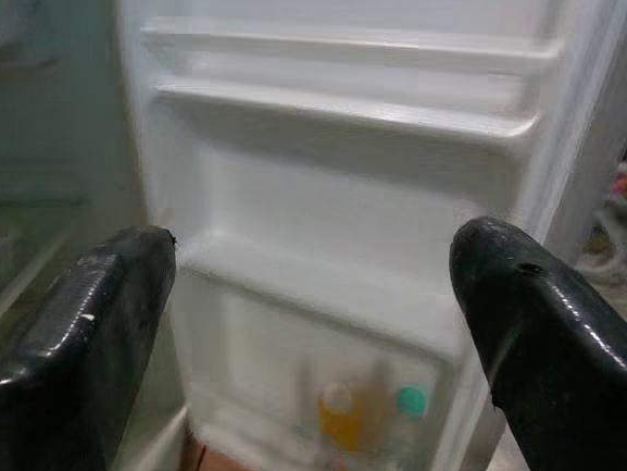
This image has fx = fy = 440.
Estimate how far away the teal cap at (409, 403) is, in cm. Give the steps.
True size ≈ 3.0 cm
Endpoints: (397, 403), (425, 403)
Size in the image = 425 − 397 = 28 px
Distance from the camera = focal length × true size / size in the image = 440 × 3.0 / 28 = 47.1 cm
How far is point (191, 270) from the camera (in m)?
0.507
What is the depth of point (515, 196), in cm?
31.4
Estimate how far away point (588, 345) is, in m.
0.061
